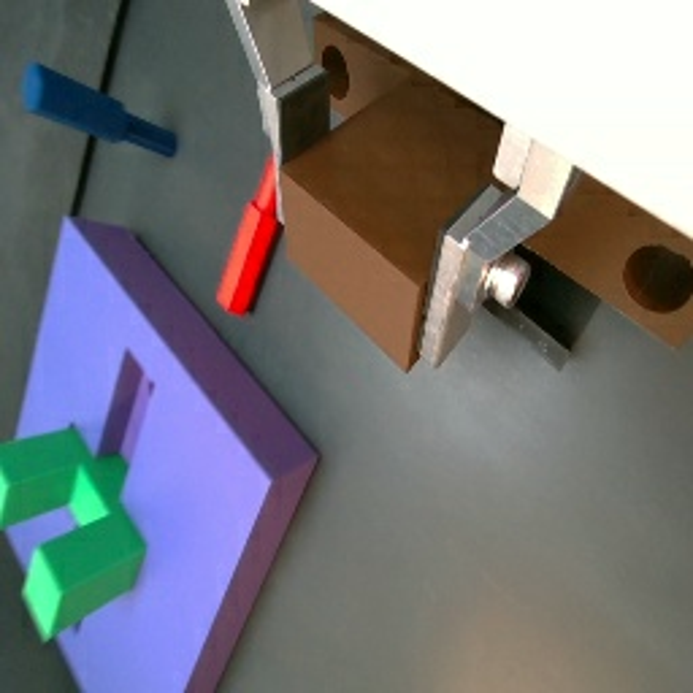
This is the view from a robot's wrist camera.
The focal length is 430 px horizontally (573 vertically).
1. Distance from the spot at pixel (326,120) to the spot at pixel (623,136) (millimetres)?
119
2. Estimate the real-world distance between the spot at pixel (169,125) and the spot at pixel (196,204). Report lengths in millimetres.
58
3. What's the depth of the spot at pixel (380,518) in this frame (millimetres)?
257
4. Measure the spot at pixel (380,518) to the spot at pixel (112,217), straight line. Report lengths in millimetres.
304
